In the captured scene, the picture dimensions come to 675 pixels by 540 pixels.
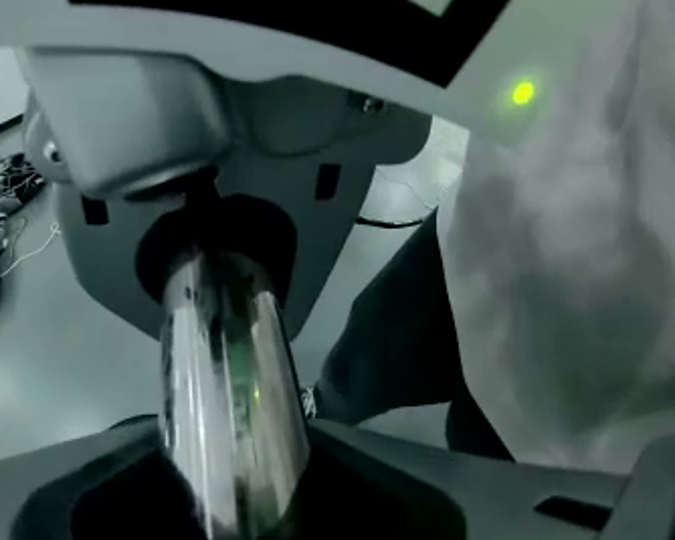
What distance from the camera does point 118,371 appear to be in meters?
0.815

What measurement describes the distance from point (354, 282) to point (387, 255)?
21.5 centimetres

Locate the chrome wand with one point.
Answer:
[225,385]

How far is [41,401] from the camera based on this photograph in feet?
2.181

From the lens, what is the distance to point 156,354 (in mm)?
888

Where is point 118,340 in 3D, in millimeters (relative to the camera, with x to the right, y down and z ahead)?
(-761, 264, 883)

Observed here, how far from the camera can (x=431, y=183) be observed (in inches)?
69.54

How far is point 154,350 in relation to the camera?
2.945ft

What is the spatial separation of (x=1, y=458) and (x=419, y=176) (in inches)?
91.03

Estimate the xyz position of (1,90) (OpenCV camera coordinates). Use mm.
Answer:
(-3477, -2121, 1715)

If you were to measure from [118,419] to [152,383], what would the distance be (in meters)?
0.163

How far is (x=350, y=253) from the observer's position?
4.338ft

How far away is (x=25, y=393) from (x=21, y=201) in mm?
1391

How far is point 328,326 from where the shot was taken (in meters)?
1.082

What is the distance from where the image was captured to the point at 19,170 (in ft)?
4.246
